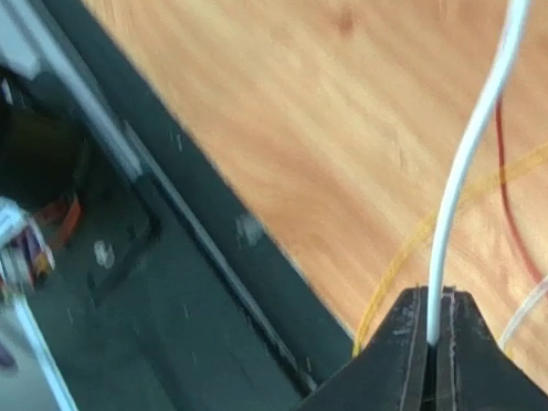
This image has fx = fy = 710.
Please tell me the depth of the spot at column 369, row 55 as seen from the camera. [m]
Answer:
0.404 m
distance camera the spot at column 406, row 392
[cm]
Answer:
8.8 cm
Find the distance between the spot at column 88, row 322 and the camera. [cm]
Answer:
46.7 cm
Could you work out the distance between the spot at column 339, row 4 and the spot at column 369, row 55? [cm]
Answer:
4.5 cm
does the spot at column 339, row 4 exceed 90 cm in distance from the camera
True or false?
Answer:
false
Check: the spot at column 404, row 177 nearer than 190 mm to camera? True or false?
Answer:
false
